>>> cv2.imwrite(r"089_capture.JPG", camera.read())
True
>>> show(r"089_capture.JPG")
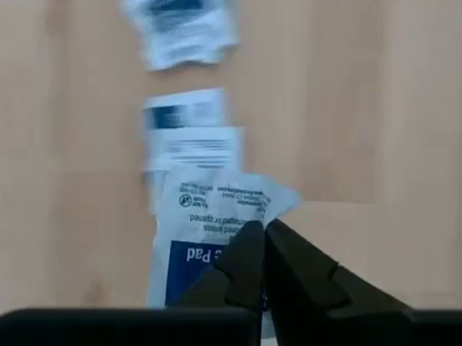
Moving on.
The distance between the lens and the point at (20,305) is 20.3cm.
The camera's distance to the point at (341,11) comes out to 21.1cm.
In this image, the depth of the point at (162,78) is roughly 20.7cm.
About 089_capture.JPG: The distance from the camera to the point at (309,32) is 21.0cm.
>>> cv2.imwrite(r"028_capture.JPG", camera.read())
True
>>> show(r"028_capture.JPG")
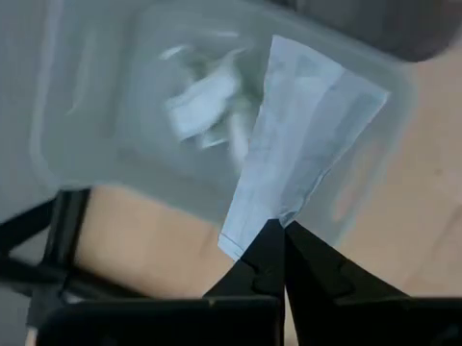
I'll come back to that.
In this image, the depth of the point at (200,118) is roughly 25.0cm.
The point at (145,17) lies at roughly 23.4cm from the camera.
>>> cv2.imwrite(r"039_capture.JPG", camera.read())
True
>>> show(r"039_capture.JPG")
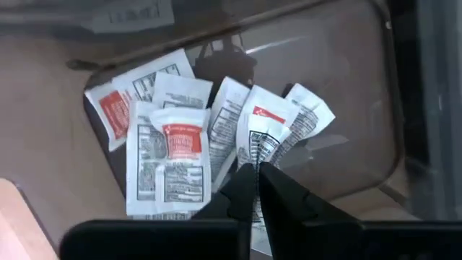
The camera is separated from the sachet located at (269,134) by 11.9cm.
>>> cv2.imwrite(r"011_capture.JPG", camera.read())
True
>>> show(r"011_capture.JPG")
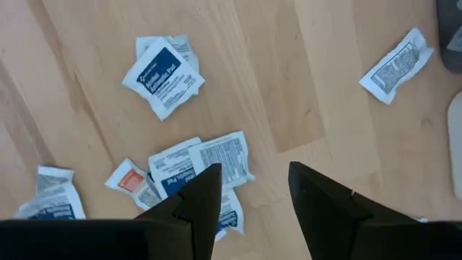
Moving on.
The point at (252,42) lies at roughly 19.5cm from the camera.
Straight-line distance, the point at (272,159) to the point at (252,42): 10.5cm.
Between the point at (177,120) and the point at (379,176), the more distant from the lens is the point at (379,176).
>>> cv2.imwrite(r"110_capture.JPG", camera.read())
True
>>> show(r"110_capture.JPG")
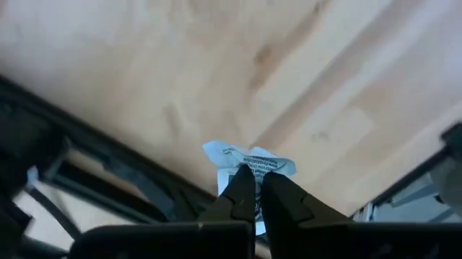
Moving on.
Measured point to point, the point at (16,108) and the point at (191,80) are 13.1cm apart.
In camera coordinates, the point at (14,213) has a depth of 13.1cm.
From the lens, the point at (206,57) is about 20.2cm away.
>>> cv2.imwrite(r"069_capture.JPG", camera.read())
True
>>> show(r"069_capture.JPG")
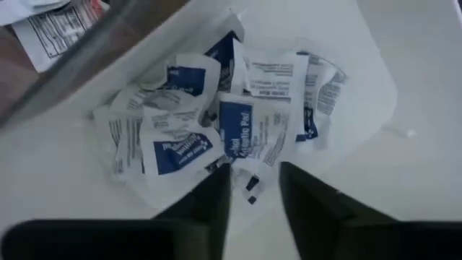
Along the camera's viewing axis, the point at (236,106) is 11.4cm out.
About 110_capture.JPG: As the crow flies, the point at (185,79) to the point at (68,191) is 16.1cm.
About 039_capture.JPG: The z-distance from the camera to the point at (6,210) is 14.0cm.
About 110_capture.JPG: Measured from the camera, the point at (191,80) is 21.1cm away.
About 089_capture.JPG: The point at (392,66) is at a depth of 21.2cm.
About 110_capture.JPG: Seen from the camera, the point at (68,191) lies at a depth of 22.9cm.
